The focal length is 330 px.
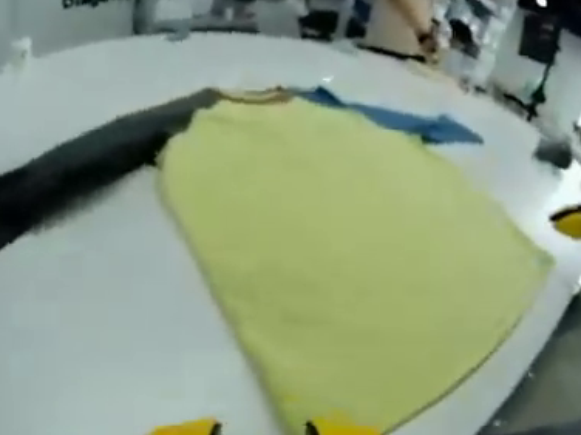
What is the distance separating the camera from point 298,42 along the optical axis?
43.76 inches

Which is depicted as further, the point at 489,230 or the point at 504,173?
the point at 504,173

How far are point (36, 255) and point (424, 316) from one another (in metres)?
0.27

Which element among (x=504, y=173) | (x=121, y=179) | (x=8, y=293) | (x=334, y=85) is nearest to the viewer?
(x=8, y=293)

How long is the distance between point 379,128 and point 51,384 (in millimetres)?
464

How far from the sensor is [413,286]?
22.1cm

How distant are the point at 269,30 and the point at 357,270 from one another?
2.04 meters

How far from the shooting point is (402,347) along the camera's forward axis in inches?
6.97

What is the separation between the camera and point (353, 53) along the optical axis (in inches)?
43.98

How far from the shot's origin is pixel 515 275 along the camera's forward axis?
0.881 ft

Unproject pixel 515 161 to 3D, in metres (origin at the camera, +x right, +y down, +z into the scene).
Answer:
(0.514, -0.153, 0.622)

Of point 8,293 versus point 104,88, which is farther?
point 104,88

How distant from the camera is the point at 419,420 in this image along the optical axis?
5.61 inches

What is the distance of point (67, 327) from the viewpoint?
0.14 m

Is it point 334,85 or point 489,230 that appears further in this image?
point 334,85

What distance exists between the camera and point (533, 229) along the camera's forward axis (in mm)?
368

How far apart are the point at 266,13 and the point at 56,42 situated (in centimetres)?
157.7

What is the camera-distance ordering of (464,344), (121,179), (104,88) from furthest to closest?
(104,88)
(121,179)
(464,344)

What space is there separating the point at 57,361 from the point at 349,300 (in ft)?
0.57

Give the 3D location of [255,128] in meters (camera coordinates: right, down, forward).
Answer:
(-0.036, -0.098, 0.351)

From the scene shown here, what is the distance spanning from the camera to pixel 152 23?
5.574 ft

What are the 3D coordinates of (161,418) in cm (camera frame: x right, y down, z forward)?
(-5.8, 8.9, 11.9)

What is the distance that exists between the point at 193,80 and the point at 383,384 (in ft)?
1.66
